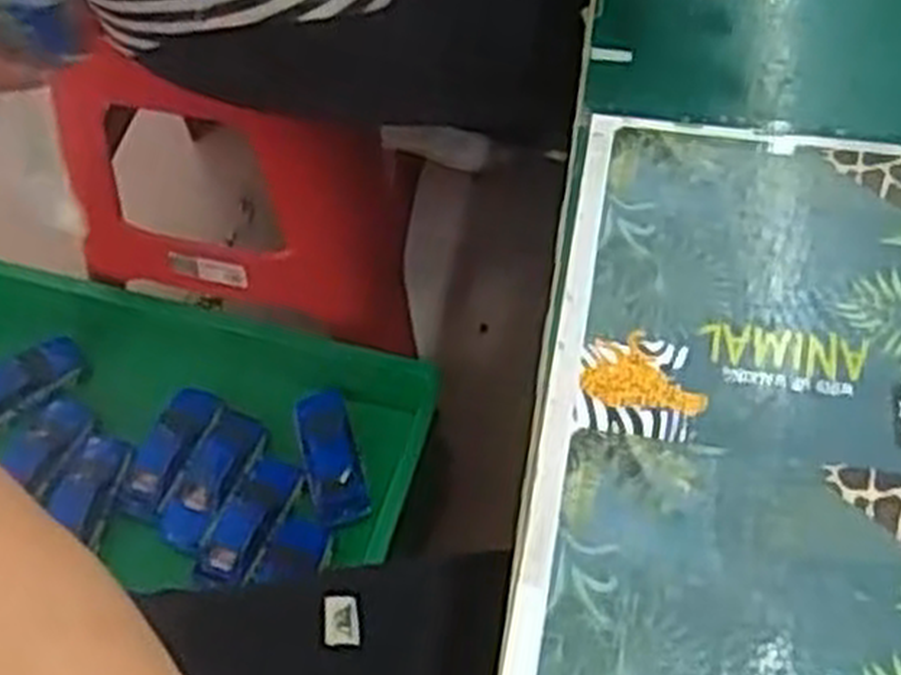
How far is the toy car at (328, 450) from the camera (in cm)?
108.7
